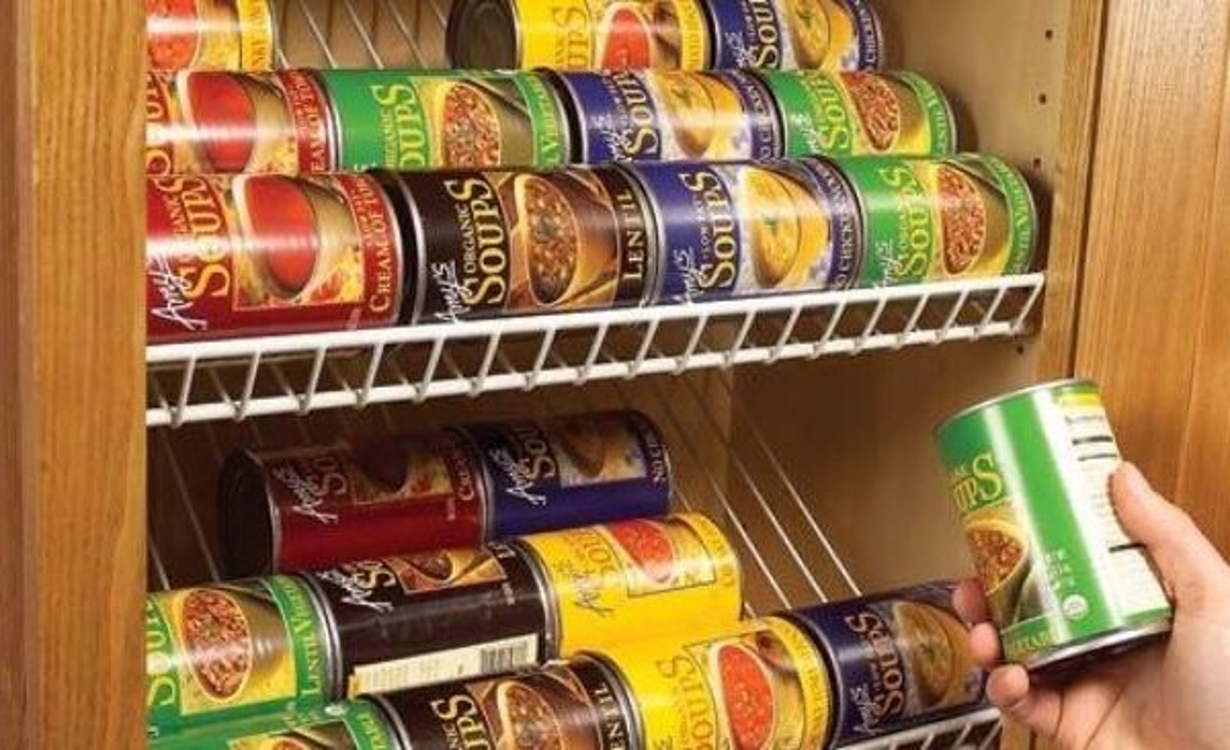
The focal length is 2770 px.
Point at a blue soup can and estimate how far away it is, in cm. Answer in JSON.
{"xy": [751, 228], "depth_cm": 121.4}
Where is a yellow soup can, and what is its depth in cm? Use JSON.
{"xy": [636, 578], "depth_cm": 127.4}
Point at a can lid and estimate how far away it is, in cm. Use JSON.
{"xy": [1011, 398], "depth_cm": 113.2}
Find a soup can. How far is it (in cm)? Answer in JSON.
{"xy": [1050, 527], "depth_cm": 112.9}
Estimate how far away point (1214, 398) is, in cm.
133.5
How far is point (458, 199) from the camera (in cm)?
114.8
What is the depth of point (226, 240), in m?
1.095
